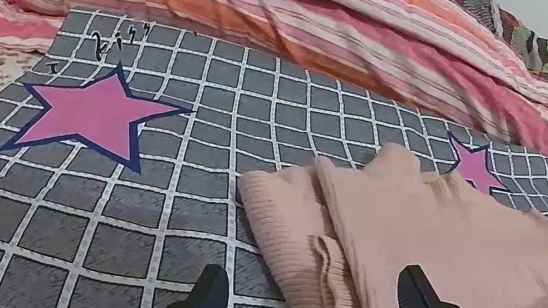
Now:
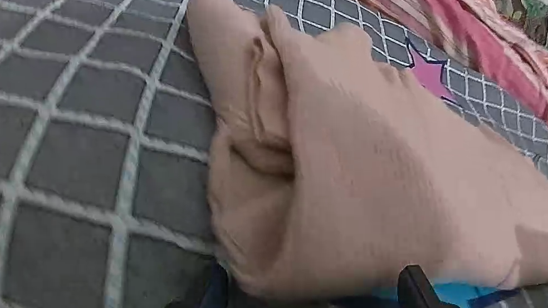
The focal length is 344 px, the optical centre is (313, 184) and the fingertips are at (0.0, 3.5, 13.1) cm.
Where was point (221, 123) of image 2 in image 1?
out of view
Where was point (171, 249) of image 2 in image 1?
out of view
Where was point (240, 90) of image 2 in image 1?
[314, 299]
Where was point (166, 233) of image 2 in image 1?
out of view
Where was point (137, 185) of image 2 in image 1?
out of view
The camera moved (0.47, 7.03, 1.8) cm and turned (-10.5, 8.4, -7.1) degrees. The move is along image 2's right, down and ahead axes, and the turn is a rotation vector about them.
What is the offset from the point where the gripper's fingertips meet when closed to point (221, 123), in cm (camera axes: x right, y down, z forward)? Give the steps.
In image 1: out of view, so can't triangulate
Depth by eye ≈ 14.8 cm
Right of the camera ≈ -4.1 cm
Down from the camera ≈ -2.7 cm
Offset = (right, down, depth) − fingertips = (-4.1, -2.7, 14.8) − (0.0, 3.5, 13.1) = (-4.1, -6.2, 1.7) cm
Between the fingers? no
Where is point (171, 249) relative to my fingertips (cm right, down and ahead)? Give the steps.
In image 1: out of view, so can't triangulate
Depth by eye ≈ 11.1 cm
Right of the camera ≈ -4.9 cm
Down from the camera ≈ 2.2 cm
Offset = (right, down, depth) − fingertips = (-4.9, 2.2, 11.1) − (0.0, 3.5, 13.1) = (-4.9, -1.3, -2.0) cm
Between the fingers? maybe
